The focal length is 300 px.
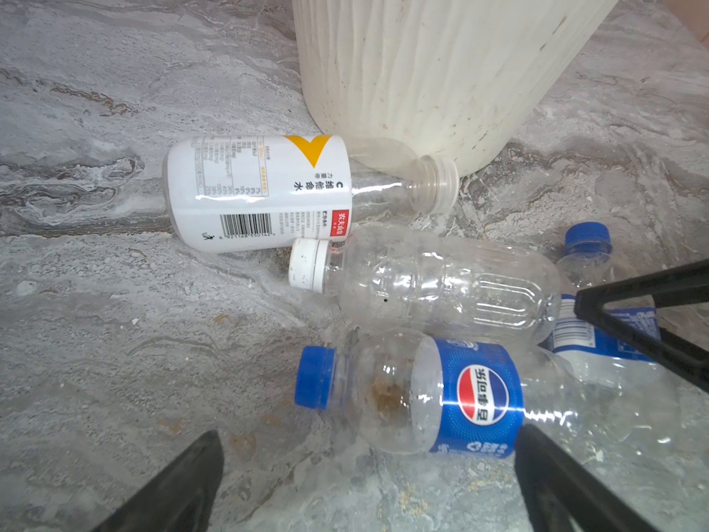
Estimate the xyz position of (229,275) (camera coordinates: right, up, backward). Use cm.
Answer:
(-8.8, -0.7, -21.6)

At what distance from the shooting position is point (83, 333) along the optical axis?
19.1cm

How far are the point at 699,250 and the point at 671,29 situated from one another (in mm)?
414

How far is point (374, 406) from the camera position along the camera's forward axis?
0.153 meters

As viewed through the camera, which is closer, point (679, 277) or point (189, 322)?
point (679, 277)

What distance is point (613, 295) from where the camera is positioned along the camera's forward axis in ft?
0.538

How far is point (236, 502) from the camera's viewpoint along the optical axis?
0.163 metres

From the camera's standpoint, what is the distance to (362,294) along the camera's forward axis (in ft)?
0.558

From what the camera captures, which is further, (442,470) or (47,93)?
(47,93)

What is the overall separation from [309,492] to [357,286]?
0.112m

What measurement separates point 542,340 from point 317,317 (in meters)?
0.145

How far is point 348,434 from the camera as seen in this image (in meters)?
0.182

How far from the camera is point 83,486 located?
16.1cm

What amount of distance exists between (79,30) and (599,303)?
0.480m

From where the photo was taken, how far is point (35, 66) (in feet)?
0.904

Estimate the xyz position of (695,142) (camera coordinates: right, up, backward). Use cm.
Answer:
(41.2, 13.9, -34.4)

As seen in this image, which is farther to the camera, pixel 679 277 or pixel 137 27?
pixel 137 27

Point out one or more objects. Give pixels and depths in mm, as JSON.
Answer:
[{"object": "Pepsi bottle", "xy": [472, 396], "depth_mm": 141}]
